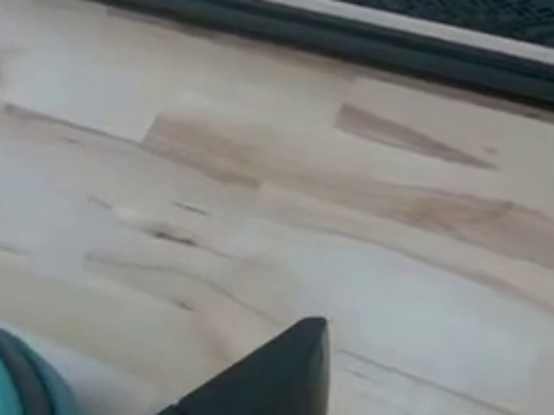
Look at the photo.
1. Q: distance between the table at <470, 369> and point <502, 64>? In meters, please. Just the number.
0.183
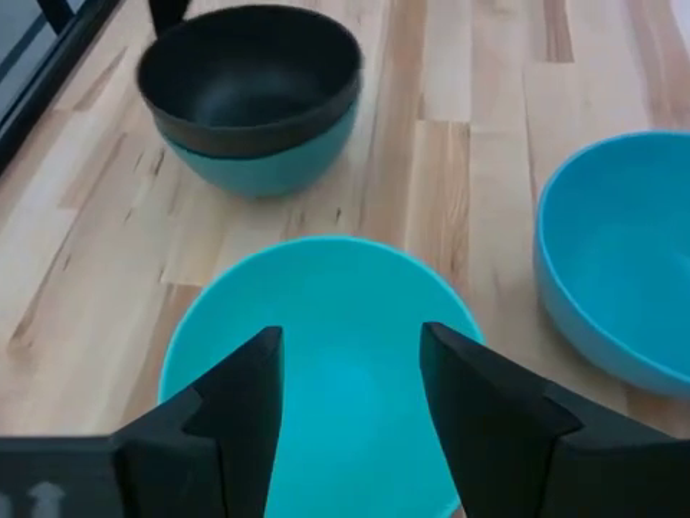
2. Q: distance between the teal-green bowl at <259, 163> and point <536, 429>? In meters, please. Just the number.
0.262
